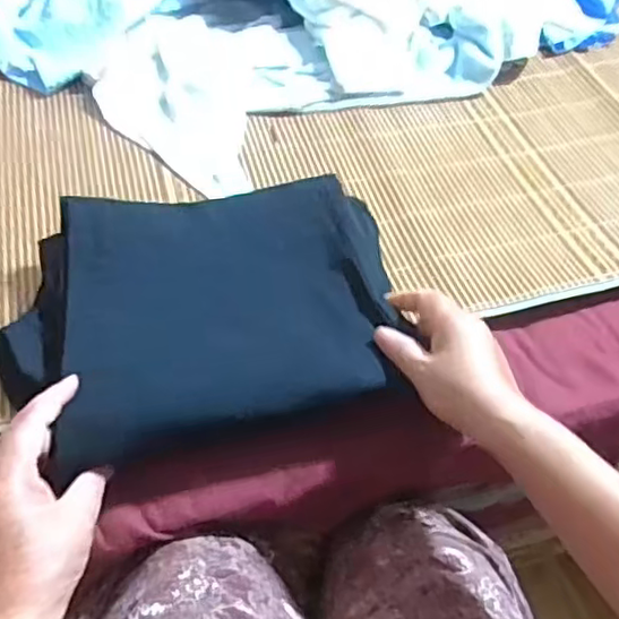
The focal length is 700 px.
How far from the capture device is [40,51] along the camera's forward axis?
86.9 cm

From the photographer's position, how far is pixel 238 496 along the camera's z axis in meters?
0.515

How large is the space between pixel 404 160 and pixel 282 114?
0.149 m

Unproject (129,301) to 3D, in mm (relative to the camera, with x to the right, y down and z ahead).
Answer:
(-137, -3, 564)

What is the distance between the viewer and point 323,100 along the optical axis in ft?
2.718

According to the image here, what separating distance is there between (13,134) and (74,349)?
35.8 centimetres

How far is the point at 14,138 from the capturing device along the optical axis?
0.779 m

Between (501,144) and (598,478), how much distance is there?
0.492 m

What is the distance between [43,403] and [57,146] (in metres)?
0.399

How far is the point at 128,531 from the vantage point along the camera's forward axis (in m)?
0.495

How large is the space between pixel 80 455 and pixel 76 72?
51.5 centimetres

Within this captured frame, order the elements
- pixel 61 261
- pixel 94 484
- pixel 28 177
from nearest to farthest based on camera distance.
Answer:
1. pixel 94 484
2. pixel 61 261
3. pixel 28 177

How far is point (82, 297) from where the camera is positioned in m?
0.552

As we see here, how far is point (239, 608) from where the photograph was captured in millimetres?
485

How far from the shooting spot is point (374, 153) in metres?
0.782

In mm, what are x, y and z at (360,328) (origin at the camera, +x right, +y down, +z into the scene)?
(42, 17, 545)

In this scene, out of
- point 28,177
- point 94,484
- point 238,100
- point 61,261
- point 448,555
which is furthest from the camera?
point 238,100

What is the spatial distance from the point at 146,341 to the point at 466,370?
0.248 meters

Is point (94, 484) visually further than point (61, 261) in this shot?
No

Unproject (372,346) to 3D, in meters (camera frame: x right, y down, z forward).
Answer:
(0.050, 0.030, 0.531)

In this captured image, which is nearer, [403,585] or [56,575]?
[56,575]

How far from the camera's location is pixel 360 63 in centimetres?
83.9

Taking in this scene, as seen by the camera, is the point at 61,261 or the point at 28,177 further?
the point at 28,177
